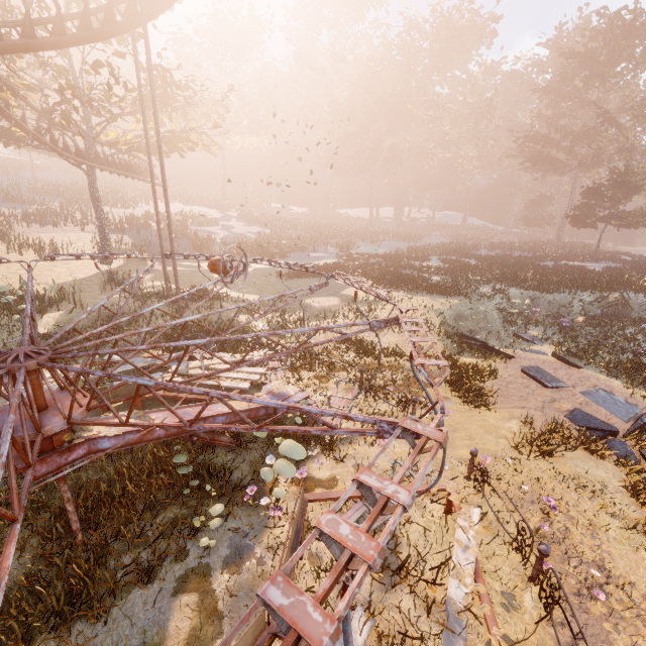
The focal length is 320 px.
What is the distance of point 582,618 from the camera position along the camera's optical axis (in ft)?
14.6

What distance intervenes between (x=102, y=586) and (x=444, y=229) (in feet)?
265

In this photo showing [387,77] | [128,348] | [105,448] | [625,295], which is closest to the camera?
[128,348]

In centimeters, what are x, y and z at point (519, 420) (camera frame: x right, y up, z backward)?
(519, -258, -855)

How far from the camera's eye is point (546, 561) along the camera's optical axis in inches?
202

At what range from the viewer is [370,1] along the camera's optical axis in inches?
1999

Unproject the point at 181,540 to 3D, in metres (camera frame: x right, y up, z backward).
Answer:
(-2.35, -3.61, -5.36)

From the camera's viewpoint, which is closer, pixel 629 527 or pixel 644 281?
pixel 629 527

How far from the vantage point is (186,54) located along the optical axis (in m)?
47.7

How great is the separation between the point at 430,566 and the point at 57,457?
5731 mm

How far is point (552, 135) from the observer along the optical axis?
178ft

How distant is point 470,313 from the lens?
16.5 meters

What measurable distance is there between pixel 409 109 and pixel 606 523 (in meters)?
59.1

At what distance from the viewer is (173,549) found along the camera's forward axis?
521 centimetres

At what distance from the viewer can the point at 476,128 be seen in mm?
54250

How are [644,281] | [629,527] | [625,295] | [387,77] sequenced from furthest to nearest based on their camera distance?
[387,77] → [644,281] → [625,295] → [629,527]

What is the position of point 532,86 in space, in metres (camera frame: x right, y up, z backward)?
(36.54, 41.29, -56.34)

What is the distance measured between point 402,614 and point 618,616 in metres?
2.99

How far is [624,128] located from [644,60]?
27.5 feet

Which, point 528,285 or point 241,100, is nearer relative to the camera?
point 528,285

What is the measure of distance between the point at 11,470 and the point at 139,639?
3.48 m

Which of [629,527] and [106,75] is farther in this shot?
[106,75]

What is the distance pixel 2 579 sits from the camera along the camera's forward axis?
1759mm
